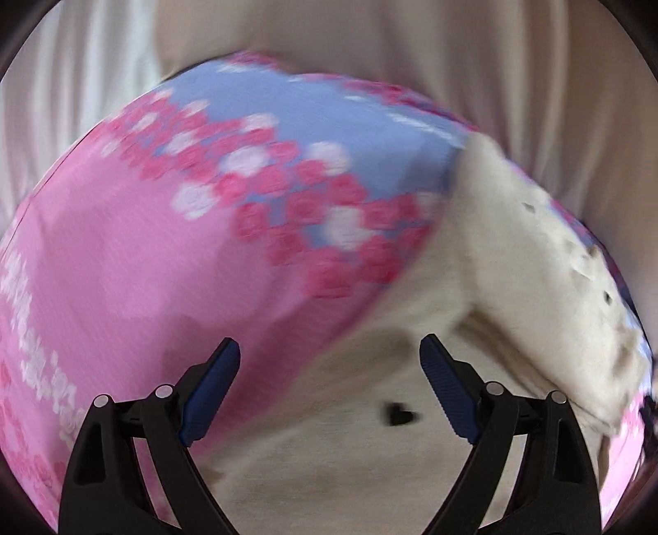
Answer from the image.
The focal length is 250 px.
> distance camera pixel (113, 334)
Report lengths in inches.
Around 5.1in.
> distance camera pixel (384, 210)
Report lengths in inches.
Around 8.1in.
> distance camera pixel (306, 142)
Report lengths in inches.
Around 9.0in.
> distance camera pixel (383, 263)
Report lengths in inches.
Around 7.2in.
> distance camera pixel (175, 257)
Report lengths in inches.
Around 6.3in.
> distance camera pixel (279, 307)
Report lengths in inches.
Around 6.3in.
